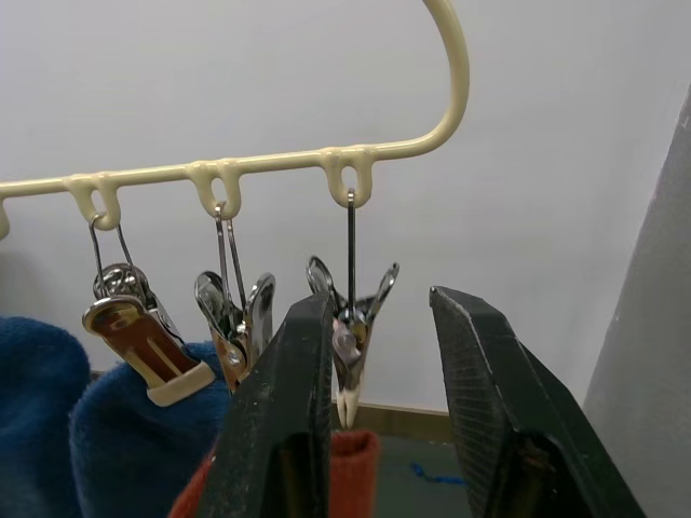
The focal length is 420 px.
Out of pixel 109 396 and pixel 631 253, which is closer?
pixel 109 396

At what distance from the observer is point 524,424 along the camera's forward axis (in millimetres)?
61

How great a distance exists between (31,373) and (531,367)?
0.22 metres

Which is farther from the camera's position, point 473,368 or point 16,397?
point 16,397

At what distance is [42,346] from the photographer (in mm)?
195

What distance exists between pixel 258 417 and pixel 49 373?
187mm

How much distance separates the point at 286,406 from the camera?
0.209 ft

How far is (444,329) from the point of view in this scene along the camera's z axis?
0.319 ft

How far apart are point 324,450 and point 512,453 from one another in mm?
29

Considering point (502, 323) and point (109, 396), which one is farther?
point (109, 396)

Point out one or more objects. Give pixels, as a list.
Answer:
- end clip (348,345)

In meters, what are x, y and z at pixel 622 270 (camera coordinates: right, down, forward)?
(0.547, 0.031, 0.814)

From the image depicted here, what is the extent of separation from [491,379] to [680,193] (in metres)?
0.81

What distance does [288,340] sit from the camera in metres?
0.08

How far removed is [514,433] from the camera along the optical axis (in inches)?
2.40

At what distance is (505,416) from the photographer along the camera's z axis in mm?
63

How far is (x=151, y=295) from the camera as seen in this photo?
0.18 metres

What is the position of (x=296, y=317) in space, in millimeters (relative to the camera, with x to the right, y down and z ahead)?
(-10, 13, 85)
